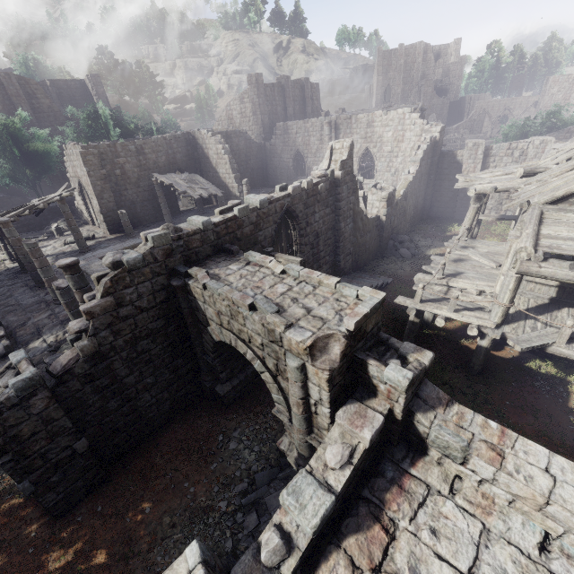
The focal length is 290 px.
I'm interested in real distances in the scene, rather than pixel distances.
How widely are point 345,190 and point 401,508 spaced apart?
1264cm

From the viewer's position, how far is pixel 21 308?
48.3 ft

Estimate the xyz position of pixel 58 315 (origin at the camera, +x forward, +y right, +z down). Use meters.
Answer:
(13.86, -11.02, 1.36)

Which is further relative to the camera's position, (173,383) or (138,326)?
(173,383)

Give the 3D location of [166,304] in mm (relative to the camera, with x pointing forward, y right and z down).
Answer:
(8539, -3589, 520)

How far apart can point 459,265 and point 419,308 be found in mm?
4171

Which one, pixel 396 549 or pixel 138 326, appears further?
pixel 138 326

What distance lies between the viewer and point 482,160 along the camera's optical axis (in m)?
23.5

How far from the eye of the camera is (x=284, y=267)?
7.71 m

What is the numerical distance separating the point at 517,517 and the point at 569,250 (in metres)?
6.74

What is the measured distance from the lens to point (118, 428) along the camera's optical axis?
27.4ft

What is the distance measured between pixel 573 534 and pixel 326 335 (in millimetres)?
4860

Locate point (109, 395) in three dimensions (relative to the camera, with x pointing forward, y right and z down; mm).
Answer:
(7898, -4875, 2974)

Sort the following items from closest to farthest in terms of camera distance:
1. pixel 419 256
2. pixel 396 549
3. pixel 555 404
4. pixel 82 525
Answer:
pixel 396 549, pixel 82 525, pixel 555 404, pixel 419 256

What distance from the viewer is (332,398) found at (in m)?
5.71

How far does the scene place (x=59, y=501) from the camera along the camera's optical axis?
23.7ft

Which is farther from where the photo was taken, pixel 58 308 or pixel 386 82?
pixel 386 82

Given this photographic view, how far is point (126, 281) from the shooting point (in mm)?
7512

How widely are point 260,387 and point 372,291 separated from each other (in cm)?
644

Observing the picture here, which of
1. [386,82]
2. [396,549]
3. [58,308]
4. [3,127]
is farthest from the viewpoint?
[386,82]

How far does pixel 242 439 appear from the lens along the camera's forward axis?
8.90m

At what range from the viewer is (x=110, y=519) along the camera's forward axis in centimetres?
728

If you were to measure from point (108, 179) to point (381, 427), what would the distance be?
26.9 m
